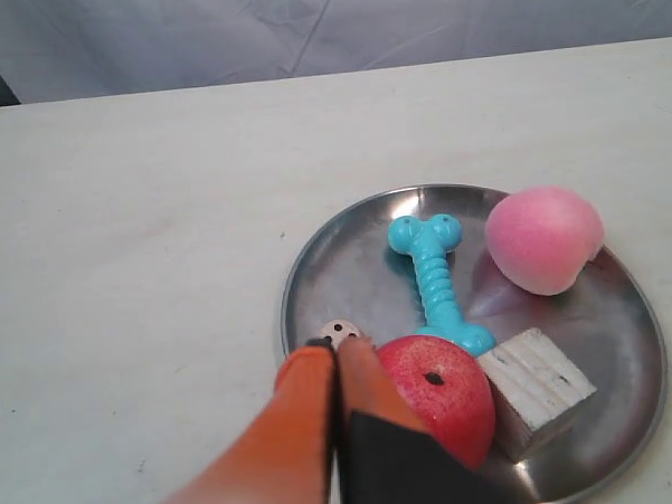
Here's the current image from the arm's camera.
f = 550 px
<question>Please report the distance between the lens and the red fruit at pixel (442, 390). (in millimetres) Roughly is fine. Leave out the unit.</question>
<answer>288</answer>
